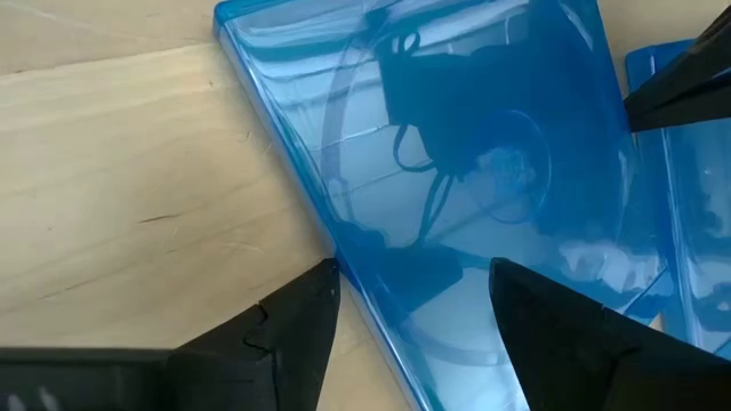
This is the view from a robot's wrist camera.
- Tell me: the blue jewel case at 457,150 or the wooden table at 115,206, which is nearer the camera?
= wooden table
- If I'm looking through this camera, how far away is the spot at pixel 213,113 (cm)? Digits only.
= 9.3
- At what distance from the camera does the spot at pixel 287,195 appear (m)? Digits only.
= 0.101
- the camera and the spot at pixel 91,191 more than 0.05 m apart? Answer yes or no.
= yes
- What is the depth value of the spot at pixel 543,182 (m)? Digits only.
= 0.146
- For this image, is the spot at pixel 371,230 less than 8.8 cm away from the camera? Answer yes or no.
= no
